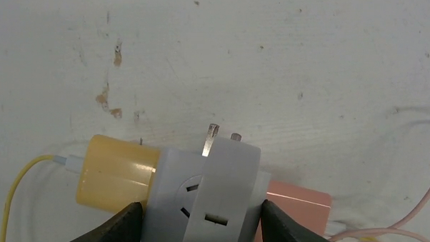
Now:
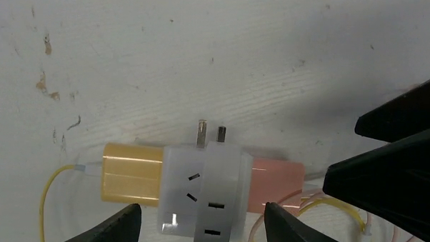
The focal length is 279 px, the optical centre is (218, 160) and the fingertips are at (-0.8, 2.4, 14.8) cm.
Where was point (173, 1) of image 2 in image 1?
[264, 27]
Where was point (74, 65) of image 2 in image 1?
[145, 80]
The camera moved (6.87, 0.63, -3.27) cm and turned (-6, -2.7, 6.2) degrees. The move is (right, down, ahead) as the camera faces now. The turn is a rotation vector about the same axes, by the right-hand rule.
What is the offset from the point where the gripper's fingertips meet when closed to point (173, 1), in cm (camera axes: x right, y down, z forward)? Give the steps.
Same point in image 1: (264, 27)
Lens distortion: small
Corrected for the turn = (264, 27) rotated by (6, 2.7, -6.2) degrees = (263, -17)
Shift in x = 263 - 173 = 90 px
Pixels from centre = 263 - 218 = 45 px
Depth = (focal length * move right - pixels from centre * move ahead) / shift = (279 * 6.87 - 45 * (-3.27)) / 90 = (1916.73 - (-147.15)) / 90 = 2063.88 / 90 = 22.9 cm
Right of the camera ≈ -3.8 cm
Down from the camera ≈ -13.2 cm
Offset = (right, down, depth) - fingertips = (-3.8, -13.2, 22.9) - (-0.8, 2.4, 14.8) = (-3.0, -15.6, 8.1) cm
Is that point where the fingertips would close? no
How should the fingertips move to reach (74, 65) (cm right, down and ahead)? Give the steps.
Same point in image 1: (145, 80)
Lens distortion: small
Corrected for the turn = (145, 80) rotated by (6, 2.7, -6.2) degrees = (147, 57)
Shift in x = 147 - 74 = 73 px
Pixels from centre = 147 - 218 = -71 px
Depth = (focal length * move right - pixels from centre * move ahead) / shift = (279 * 6.87 - (-71) * (-3.27)) / 73 = (1916.73 - 232.17) / 73 = 1684.56 / 73 = 23.1 cm
Right of the camera ≈ -12.0 cm
Down from the camera ≈ -8.0 cm
Offset = (right, down, depth) - fingertips = (-12.0, -8.0, 23.1) - (-0.8, 2.4, 14.8) = (-11.2, -10.4, 8.3) cm
Is that point where the fingertips would close? no
